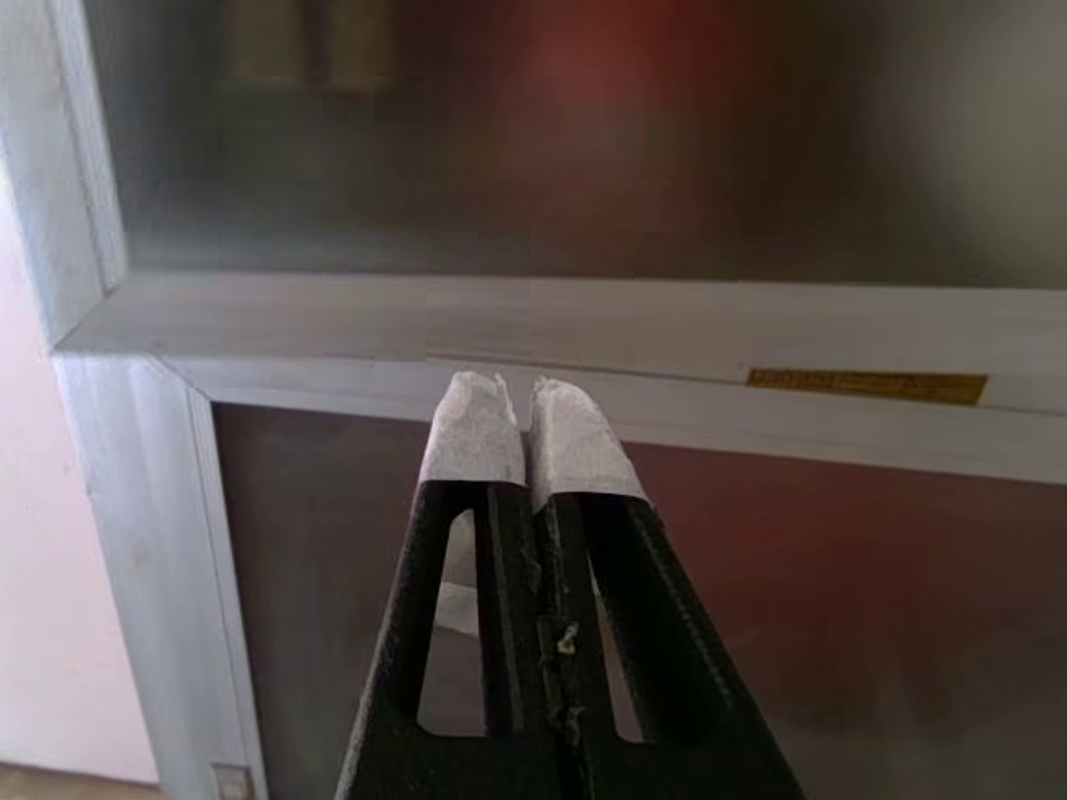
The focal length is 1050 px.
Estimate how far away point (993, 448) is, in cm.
41.5
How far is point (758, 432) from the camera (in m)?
0.428
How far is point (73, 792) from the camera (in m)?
1.099
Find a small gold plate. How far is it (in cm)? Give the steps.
Position in the image: (868, 387)
Edges: (744, 382), (984, 390)
Span in the image = sqrt((984 - 744)**2 + (390 - 382)**2) = 240 px
True span ~ 8.9 cm
Distance from the camera = focal length * true span / span in the image = 1050 * 8.9 / 240 = 38.9 cm
